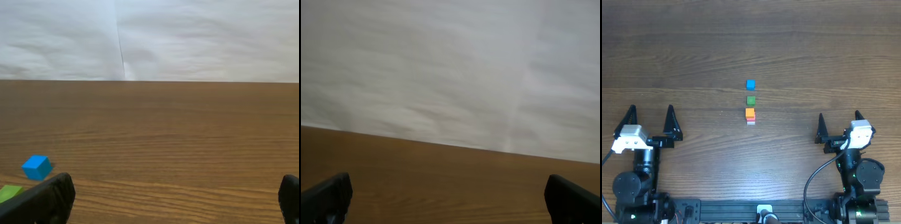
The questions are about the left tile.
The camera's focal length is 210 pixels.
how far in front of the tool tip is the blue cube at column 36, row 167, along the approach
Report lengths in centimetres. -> 17.1
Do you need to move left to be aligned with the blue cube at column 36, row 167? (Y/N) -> Y
